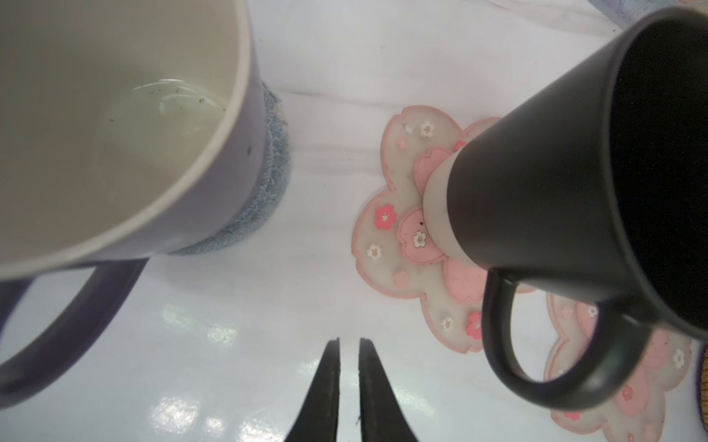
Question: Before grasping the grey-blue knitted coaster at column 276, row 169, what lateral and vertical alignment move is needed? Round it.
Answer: left: 4 centimetres, up: 5 centimetres

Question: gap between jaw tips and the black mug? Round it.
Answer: 9 centimetres

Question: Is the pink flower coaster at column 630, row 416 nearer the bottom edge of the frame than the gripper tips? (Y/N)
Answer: Y

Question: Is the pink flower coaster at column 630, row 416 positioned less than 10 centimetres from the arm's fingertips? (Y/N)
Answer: N

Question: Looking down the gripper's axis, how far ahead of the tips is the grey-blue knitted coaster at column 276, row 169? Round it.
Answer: 7 centimetres

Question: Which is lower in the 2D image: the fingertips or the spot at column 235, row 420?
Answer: the spot at column 235, row 420

